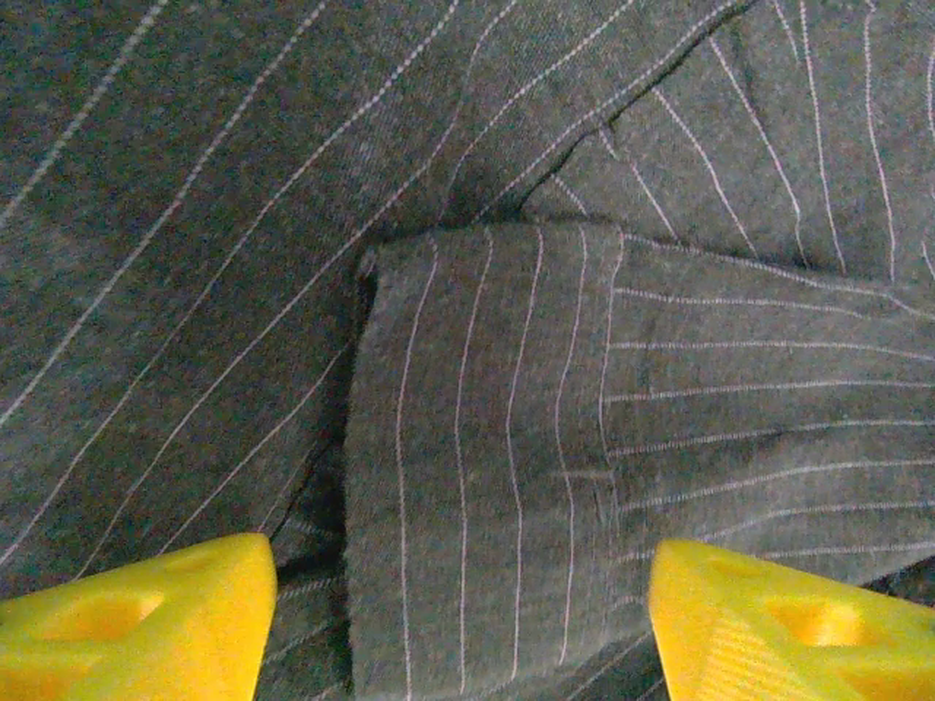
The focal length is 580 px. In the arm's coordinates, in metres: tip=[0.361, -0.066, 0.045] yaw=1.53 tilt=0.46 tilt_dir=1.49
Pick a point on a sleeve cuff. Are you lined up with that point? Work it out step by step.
Sleeve cuff: pixel (482, 438)
Spot straight below the gripper: (425, 506)
Offset right in the picture ≈ 0.015 m
Offset up in the picture ≈ 0.007 m
Picture right, in the arm's axes = (cos(yaw), sin(yaw)) = (cos(1.53), sin(1.53)) = (0.041, 0.999)
Picture up, in the arm's axes = (-sin(yaw), cos(yaw)) = (-0.999, 0.041)
Move = offset right * picture right + offset up * picture up = 0.015 * (0.041, 0.999) + 0.007 * (-0.999, 0.041) = (-0.006, 0.015) m
Target = tip + move = (0.361, -0.066) + (-0.006, 0.015) = (0.355, -0.051) m
Length of the move = sqrt((-0.006)^2 + 0.015^2) = 0.016 m
Lined up (within 0.02 m)? 0.016 < 0.02, so yes
